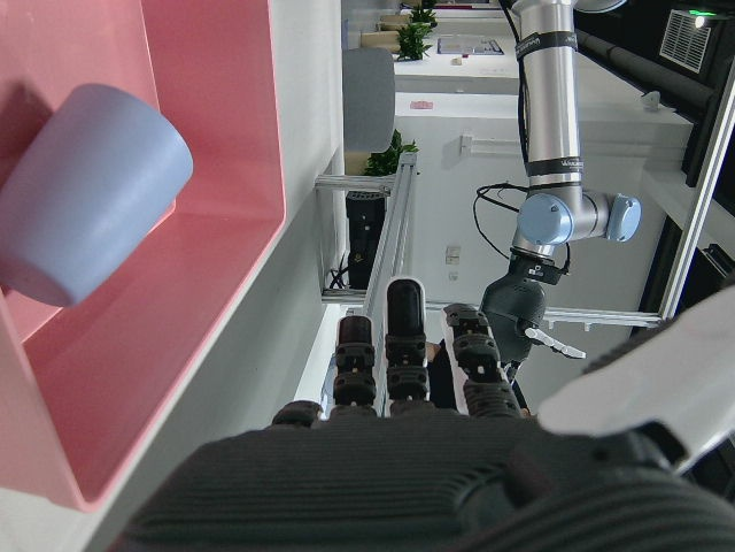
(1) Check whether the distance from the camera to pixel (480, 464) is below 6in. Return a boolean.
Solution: true
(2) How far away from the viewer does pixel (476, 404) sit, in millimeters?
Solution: 179
